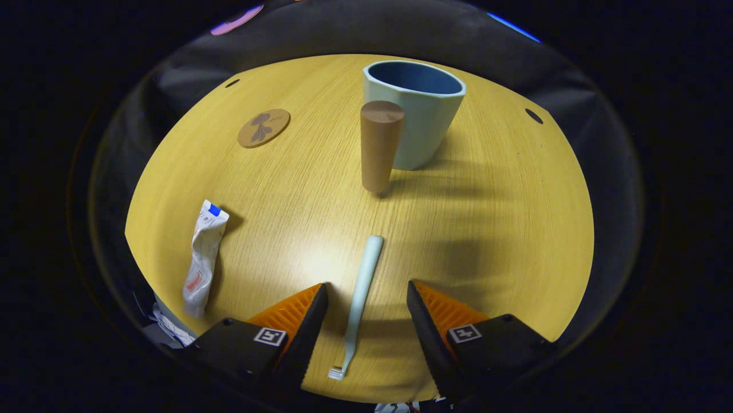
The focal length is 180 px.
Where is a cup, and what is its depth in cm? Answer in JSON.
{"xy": [408, 84], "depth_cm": 13.1}
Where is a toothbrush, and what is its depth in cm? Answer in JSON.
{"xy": [373, 248], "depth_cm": 15.0}
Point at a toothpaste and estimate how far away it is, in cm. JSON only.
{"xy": [212, 217], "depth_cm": 13.6}
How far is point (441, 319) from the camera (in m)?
0.084
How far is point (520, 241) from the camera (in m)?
0.154
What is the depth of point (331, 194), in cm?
17.3
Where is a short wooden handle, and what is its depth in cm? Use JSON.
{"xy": [382, 113], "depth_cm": 7.8}
